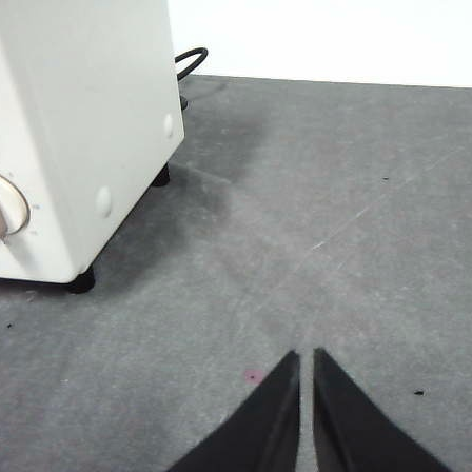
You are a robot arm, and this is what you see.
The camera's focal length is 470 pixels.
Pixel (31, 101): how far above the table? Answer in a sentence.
Measured up from the table, pixel (31, 101) is at 13 cm.
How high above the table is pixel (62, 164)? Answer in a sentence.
Relative to the table, the height of pixel (62, 164) is 10 cm.
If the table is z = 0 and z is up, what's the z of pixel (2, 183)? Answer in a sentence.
Pixel (2, 183) is 9 cm above the table.
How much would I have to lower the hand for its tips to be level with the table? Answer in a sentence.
The fingertips are 11 cm off the table.
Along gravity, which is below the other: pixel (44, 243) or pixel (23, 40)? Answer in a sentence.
The one that's lower is pixel (44, 243).
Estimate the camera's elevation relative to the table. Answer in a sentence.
The lens's height over the table is 21 cm.
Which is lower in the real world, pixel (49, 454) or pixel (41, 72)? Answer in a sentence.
Of pixel (49, 454) and pixel (41, 72), pixel (49, 454) is lower.
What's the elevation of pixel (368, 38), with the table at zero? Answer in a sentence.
Relative to the table, the height of pixel (368, 38) is 6 cm.
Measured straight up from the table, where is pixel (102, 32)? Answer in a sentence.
Relative to the table, the height of pixel (102, 32) is 14 cm.
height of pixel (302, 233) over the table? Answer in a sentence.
Relative to the table, the height of pixel (302, 233) is 0 cm.
